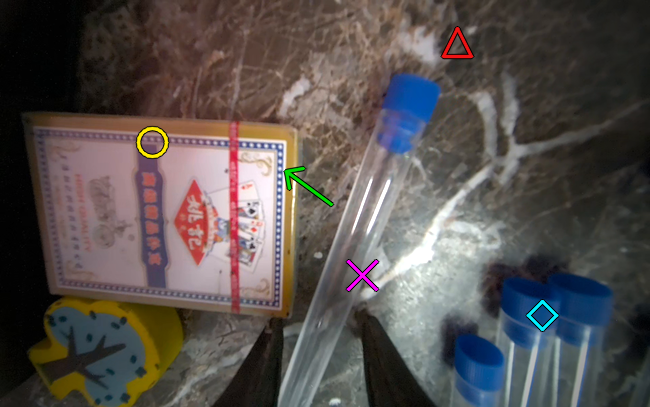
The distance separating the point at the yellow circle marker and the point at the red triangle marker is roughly 104 millimetres.
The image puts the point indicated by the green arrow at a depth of 69 millimetres.
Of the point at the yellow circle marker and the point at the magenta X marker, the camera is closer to the point at the yellow circle marker.
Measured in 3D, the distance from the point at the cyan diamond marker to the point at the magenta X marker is 60 millimetres.
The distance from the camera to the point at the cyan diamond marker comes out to 76 millimetres.
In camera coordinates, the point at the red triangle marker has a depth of 77 millimetres.
